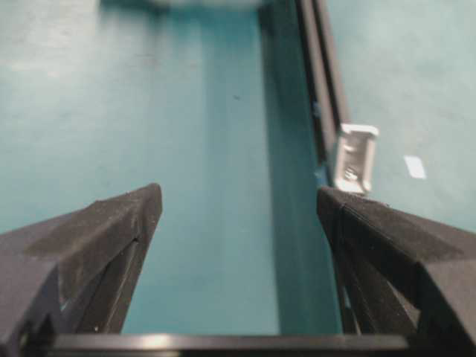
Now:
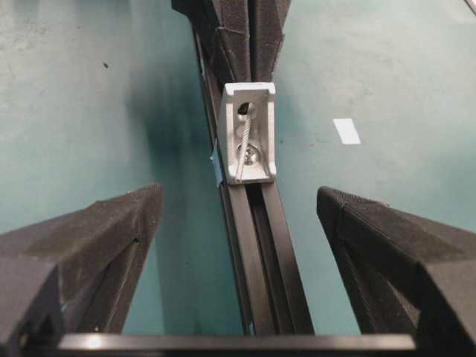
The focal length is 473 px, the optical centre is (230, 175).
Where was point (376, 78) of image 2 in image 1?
[441, 128]
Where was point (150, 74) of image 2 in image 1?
[267, 106]
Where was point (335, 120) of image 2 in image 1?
[405, 157]
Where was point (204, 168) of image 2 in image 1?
[306, 182]
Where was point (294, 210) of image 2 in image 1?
hidden
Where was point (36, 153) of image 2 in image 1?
[187, 156]
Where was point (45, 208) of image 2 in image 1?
[194, 196]
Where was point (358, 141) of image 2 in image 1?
[423, 176]
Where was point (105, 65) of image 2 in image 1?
[234, 96]
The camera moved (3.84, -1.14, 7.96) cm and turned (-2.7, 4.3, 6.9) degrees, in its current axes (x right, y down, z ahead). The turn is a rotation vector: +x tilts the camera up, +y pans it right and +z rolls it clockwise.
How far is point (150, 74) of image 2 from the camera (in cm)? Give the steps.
Same point in image 1: (267, 106)
Lens distortion: small
With the camera's turn undone = (267, 106) rotated by (2.7, -4.3, -6.9) degrees = (222, 81)
Shift in x = 222 - 150 = 72 px
Pixels from centre = 222 - 230 = -8 px
Depth = (focal length * move right - pixels from centre * move ahead) / shift = (473 * 3.84 - (-8) * 7.96) / 72 = (1816.32 - (-63.68)) / 72 = 1880 / 72 = 26.1 cm
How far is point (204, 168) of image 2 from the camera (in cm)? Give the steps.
Same point in image 1: (306, 182)
Lens distortion: small
With the camera's turn undone = (306, 182) rotated by (2.7, -4.3, -6.9) degrees = (269, 153)
Shift in x = 269 - 204 = 65 px
Pixels from centre = 269 - 230 = 39 px
Depth = (focal length * move right - pixels from centre * move ahead) / shift = (473 * 3.84 - 39 * 7.96) / 65 = (1816.32 - 310.44) / 65 = 1505.88 / 65 = 23.2 cm
